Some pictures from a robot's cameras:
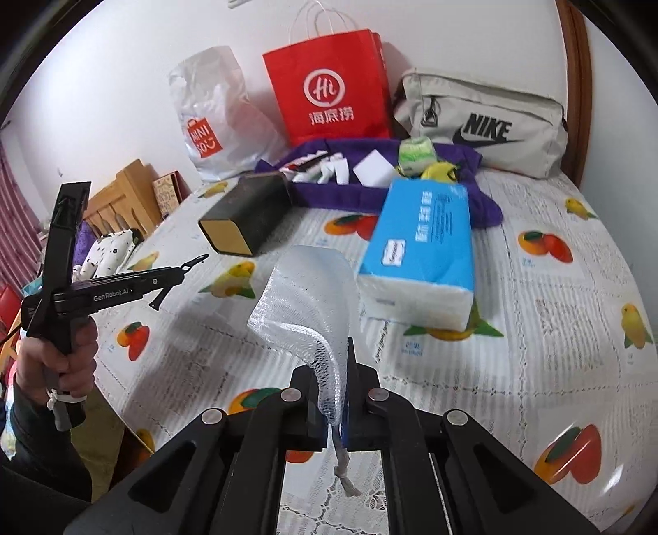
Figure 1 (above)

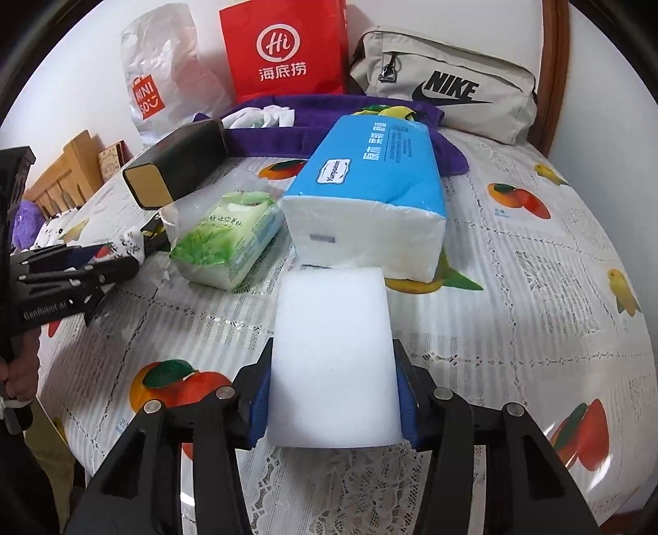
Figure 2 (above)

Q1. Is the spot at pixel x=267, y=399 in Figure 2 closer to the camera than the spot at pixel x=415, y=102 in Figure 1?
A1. yes

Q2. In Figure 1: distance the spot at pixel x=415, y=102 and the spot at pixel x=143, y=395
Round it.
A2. 62 centimetres

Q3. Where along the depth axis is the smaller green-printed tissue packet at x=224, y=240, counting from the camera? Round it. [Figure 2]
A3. 15 centimetres

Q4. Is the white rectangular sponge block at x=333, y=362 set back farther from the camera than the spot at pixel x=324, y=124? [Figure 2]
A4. no

